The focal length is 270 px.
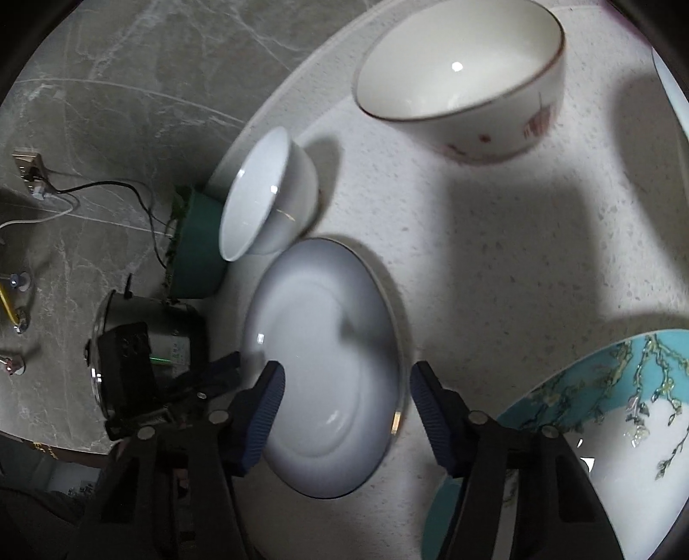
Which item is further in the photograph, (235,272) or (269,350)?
(235,272)

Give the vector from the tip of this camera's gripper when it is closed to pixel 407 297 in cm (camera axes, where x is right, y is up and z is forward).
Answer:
(3.8, 3.8, 3.1)

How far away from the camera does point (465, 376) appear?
129mm

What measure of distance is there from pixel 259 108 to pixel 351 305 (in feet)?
0.821

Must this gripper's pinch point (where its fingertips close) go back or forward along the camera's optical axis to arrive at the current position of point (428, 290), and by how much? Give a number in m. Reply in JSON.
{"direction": "forward", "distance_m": 0.021}

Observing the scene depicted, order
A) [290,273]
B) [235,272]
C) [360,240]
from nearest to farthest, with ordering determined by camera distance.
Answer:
[360,240] → [290,273] → [235,272]

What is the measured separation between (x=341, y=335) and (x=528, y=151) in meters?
0.179

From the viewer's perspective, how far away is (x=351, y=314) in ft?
0.628

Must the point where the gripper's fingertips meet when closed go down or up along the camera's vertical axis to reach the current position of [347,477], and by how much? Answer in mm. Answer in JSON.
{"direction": "down", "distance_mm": 93}

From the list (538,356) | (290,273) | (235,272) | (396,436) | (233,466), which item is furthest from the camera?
(235,272)

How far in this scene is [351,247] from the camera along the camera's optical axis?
0.643 feet

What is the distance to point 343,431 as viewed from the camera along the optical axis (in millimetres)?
179

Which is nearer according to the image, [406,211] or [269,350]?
[406,211]

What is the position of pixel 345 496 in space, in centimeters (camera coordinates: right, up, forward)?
(0.0, -16.9, 17.9)

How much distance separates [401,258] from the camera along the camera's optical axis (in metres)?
0.165

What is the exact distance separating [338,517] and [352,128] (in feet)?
1.175

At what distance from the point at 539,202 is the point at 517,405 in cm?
10.1

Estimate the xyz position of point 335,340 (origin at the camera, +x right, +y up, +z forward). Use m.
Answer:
(-0.007, -0.032, 0.201)

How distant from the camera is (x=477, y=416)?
7.4 centimetres

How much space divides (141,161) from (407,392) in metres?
0.470

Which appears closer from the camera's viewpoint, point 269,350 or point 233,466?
point 233,466

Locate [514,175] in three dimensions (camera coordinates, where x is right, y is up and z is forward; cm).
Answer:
(9.5, 6.9, 11.3)

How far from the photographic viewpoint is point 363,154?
19.5cm

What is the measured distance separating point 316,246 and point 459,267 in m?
0.122

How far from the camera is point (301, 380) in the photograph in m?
0.226

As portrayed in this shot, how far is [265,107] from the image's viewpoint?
228 mm

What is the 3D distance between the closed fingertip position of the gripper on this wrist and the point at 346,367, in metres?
0.064
